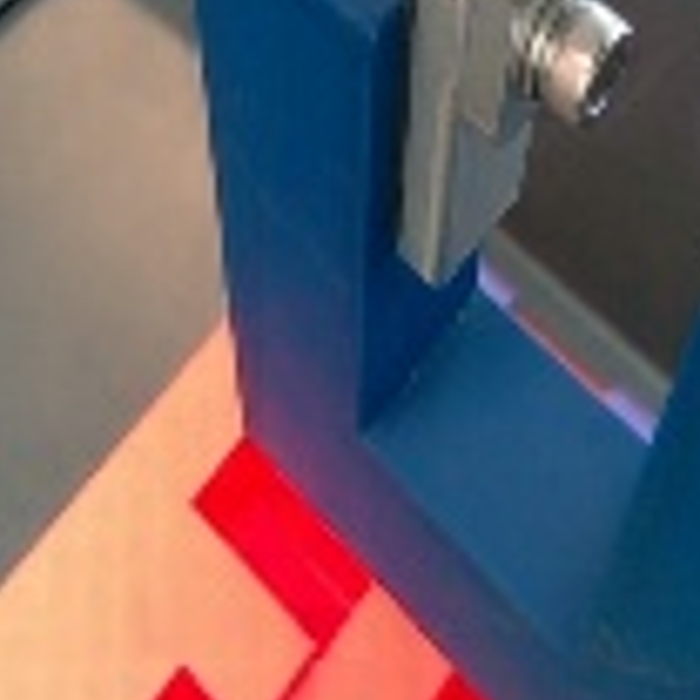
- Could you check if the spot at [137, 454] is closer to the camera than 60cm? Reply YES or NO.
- YES
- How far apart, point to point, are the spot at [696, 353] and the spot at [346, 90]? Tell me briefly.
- Straight line: 4.5cm.
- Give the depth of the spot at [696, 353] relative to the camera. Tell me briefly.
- 10.4cm or so.
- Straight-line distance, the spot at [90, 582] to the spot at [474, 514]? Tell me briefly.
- Approximately 24.0cm.
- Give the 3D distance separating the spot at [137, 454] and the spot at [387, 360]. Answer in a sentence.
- My estimate is 24.7cm.
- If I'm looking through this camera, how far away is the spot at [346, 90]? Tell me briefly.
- About 12.2cm from the camera.
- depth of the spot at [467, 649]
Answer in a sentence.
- It's roughly 18.2cm from the lens.
